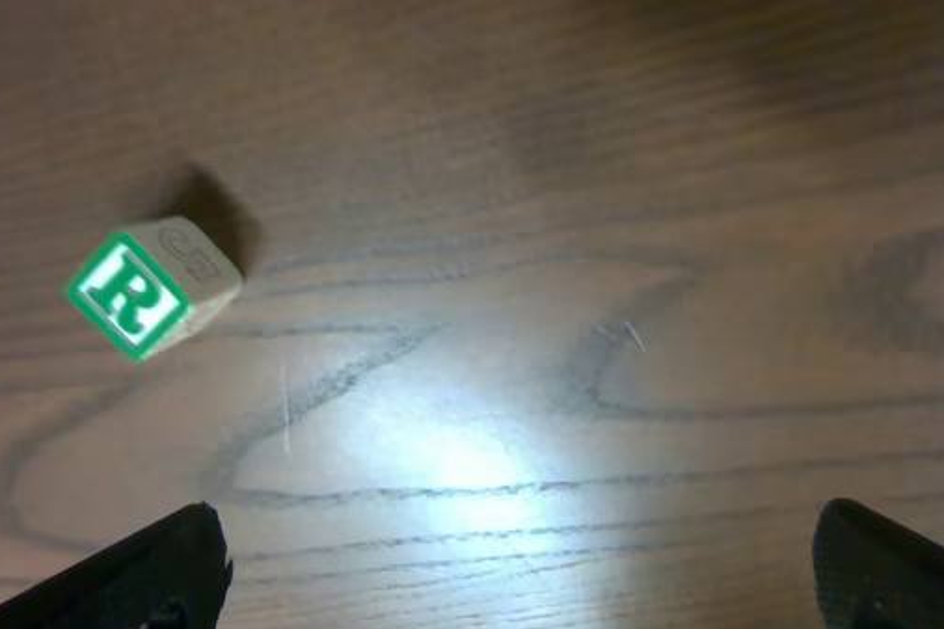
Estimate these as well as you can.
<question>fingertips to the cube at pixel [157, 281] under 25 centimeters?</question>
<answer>Yes.</answer>
